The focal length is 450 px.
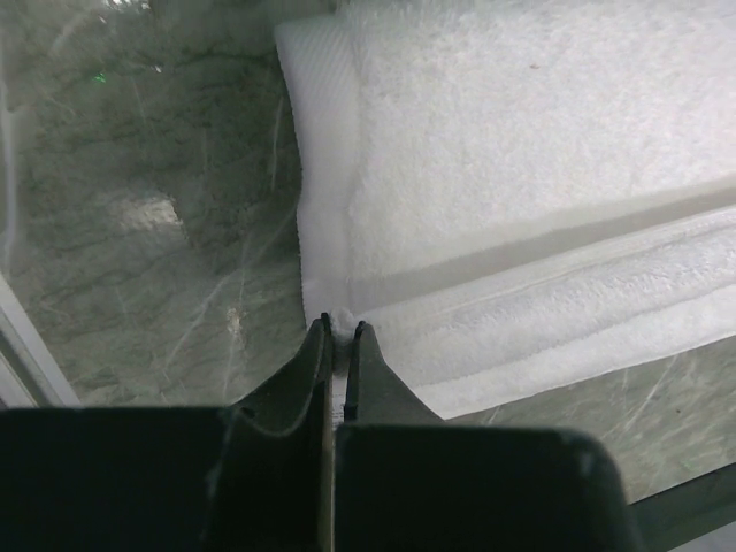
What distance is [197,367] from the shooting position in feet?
0.618

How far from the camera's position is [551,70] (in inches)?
6.61

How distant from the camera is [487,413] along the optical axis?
26.4cm

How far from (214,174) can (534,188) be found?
0.130m

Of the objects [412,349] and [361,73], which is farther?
[412,349]

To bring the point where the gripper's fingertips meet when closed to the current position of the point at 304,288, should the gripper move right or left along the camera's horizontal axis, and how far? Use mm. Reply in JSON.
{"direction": "left", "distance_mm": 19}

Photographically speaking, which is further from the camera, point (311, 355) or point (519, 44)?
point (519, 44)

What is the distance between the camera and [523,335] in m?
0.225

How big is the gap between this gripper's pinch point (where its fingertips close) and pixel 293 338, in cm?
5.4

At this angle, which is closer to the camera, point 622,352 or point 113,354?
point 113,354

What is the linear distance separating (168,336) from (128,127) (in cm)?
8.0

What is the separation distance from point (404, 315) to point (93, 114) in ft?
0.453

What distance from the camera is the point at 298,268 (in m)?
0.179

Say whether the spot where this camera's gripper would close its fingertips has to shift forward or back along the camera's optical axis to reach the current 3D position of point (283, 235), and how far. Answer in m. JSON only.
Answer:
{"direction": "forward", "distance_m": 0.021}

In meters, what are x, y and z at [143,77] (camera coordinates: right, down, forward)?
(-0.066, -0.059, 0.132)

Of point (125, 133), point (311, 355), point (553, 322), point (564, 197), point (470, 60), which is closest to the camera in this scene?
point (311, 355)

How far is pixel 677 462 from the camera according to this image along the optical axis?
38.5 centimetres

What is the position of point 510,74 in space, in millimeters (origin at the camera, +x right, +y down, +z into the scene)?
(53, -75, 164)

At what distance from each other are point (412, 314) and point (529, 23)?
0.401 ft

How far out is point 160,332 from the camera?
17.5cm

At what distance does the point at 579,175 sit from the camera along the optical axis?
0.195 meters

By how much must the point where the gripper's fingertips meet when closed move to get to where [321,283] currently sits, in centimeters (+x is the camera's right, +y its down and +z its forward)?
(-1.2, -1.6, 3.5)

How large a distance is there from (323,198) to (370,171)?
0.020 m

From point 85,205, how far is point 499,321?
0.584 ft

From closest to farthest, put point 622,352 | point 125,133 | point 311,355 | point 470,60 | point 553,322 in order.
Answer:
point 311,355
point 125,133
point 470,60
point 553,322
point 622,352

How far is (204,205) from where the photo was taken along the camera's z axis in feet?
0.511

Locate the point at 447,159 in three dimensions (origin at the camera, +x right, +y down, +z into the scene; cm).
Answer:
(3.2, -4.6, 17.5)
